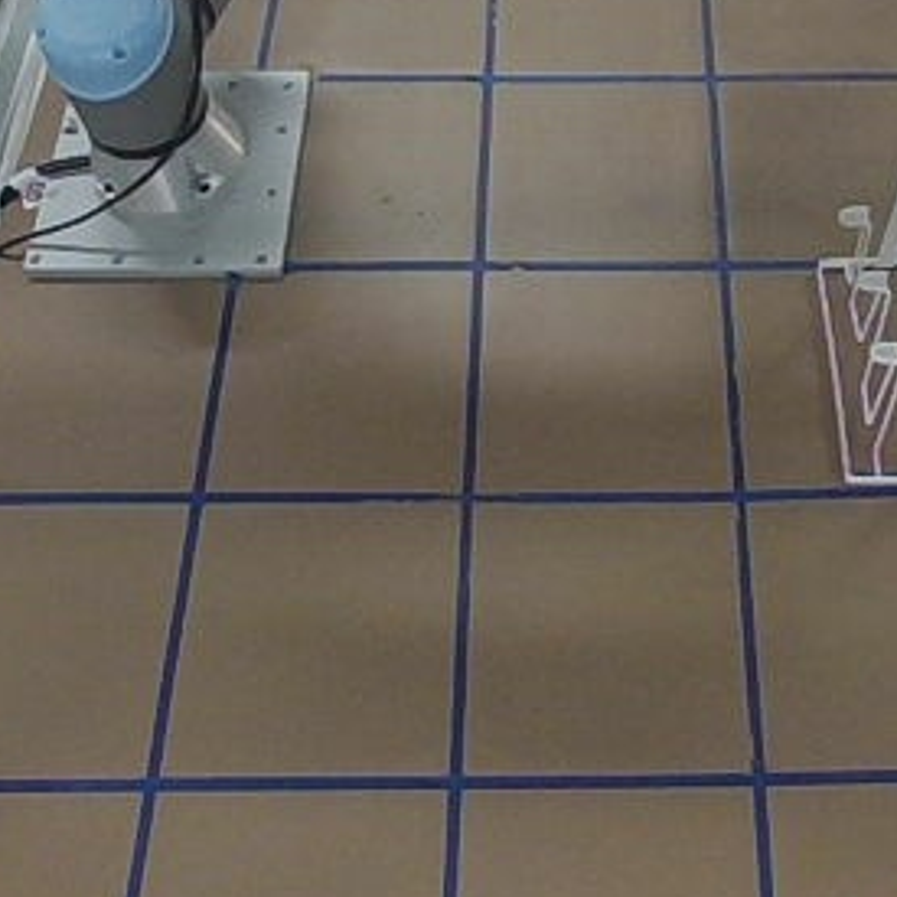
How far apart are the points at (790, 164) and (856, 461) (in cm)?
33.6
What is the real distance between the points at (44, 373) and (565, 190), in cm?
53.1
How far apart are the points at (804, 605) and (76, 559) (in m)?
0.627
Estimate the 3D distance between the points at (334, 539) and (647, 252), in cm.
40.7
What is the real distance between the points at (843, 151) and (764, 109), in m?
0.095
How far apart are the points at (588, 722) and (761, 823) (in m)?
0.154
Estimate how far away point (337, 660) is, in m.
0.994
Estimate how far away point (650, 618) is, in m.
1.009
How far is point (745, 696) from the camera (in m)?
0.977
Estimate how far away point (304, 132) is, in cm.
125.4
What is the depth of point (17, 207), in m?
1.209
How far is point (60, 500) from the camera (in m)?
1.061
